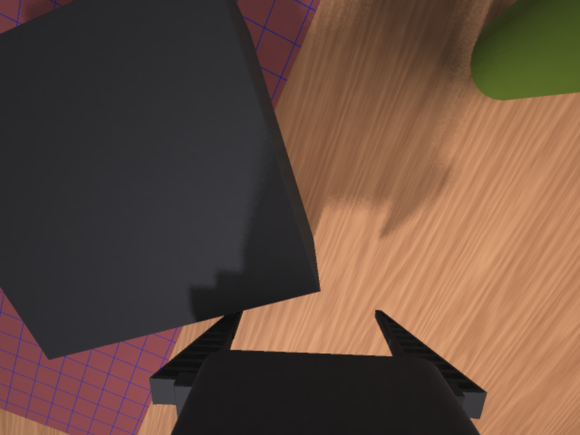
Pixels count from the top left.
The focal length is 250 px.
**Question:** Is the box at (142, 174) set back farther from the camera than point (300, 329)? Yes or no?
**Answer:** No.

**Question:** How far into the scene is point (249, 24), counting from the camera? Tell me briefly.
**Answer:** Depth: 155 millimeters.

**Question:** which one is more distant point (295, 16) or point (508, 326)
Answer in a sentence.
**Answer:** Point (508, 326) is the more distant one.

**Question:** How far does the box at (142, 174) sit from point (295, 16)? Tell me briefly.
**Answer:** Around 130 millimeters.

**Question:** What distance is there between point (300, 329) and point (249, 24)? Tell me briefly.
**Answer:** 221 millimeters or so.

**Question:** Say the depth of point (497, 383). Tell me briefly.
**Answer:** Estimated at 217 millimeters.

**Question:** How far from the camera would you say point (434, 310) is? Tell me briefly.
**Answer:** Maybe 201 millimeters.

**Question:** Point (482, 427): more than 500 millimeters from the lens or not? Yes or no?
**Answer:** No.

